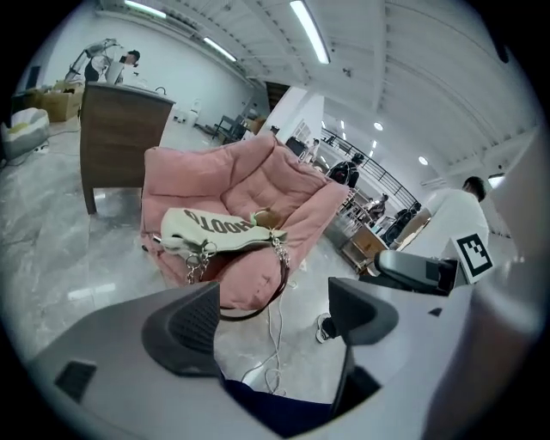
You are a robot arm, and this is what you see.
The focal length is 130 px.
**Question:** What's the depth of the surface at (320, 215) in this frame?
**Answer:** 51.7 cm

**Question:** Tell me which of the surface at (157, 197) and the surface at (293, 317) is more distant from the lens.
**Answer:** The surface at (293, 317)

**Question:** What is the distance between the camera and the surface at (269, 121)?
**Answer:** 314.3 cm

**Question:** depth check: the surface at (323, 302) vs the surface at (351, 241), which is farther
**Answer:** The surface at (351, 241)

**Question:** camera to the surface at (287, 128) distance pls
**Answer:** 275.0 cm

